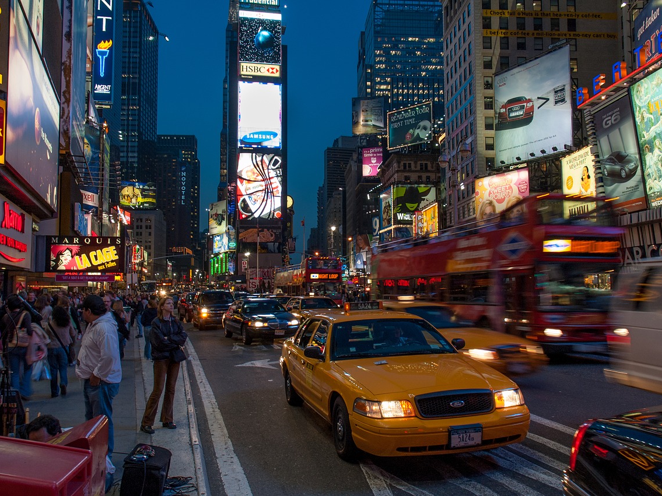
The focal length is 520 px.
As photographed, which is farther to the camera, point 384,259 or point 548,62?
point 548,62

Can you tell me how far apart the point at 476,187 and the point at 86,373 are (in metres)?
47.9

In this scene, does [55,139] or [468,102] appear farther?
[468,102]

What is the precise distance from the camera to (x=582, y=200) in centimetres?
1306

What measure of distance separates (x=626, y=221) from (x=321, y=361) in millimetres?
35177

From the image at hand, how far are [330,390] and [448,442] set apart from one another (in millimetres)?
1605

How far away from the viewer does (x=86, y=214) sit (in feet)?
157

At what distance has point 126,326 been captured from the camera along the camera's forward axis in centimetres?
1346

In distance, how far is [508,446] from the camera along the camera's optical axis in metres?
5.97

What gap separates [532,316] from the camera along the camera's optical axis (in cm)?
1255

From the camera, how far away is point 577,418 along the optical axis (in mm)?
7123

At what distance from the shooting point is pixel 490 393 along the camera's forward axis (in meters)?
5.18

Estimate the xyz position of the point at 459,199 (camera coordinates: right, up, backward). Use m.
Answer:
(17.30, 6.52, -70.56)

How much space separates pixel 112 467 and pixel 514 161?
4626cm

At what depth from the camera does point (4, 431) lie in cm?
499

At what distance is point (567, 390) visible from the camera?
30.4ft

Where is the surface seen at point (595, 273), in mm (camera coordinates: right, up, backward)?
(6495, -616, -12819)

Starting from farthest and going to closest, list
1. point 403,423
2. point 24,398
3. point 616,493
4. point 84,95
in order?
point 84,95 > point 24,398 > point 403,423 > point 616,493

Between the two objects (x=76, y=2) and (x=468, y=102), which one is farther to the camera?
(x=468, y=102)

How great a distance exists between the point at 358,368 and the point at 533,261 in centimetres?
813

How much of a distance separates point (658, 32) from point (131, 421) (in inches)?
1352

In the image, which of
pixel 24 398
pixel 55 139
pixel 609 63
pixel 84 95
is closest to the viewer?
pixel 24 398

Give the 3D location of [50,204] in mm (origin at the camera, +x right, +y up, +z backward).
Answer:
(-14401, 2245, -27062)
